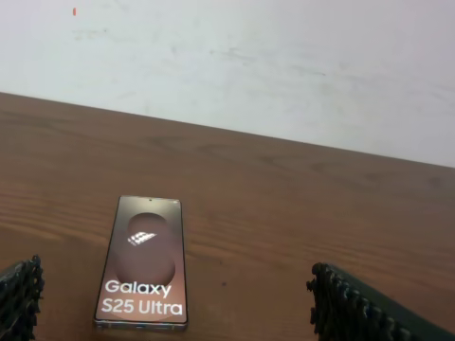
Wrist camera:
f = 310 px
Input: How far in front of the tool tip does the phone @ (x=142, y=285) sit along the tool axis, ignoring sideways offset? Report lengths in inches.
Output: ~5.0 in
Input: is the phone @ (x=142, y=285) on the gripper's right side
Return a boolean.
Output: False
